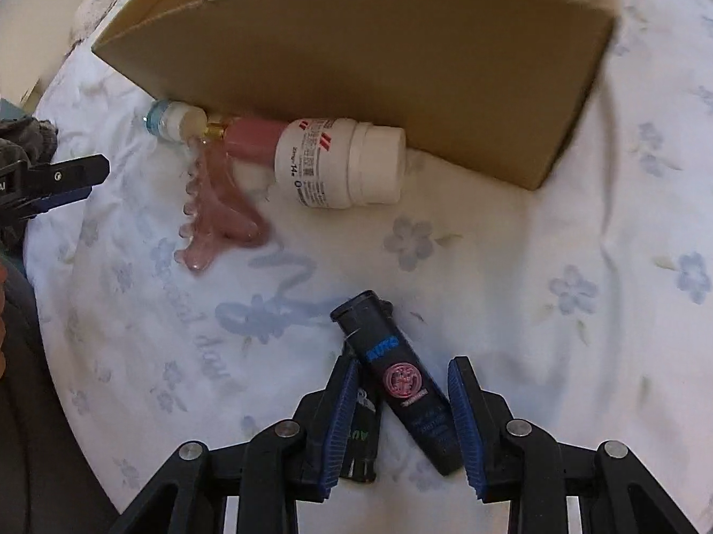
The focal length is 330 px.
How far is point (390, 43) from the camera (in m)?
0.07
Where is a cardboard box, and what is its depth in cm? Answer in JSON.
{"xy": [377, 67], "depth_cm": 8.5}
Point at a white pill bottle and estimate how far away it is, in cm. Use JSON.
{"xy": [340, 164], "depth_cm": 11.2}
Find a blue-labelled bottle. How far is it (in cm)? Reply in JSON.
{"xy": [171, 121], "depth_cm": 15.3}
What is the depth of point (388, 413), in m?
0.12
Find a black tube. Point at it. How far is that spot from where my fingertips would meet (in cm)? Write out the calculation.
Where the fingertips would meet: pixel (403, 372), depth ~ 12.9 cm
Black tube: pixel (399, 378), depth ~ 11.2 cm
Ahead = object depth - fingertip depth = 11.2 - 12.9 = -1.7 cm
Right of the fingertips ~ -0.2 cm
Down from the fingertips ~ -0.2 cm
Distance = sqrt(ahead**2 + right**2 + down**2) = sqrt((-1.7)**2 + (-0.2)**2 + (-0.2)**2) = 1.7 cm
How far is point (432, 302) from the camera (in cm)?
12.5
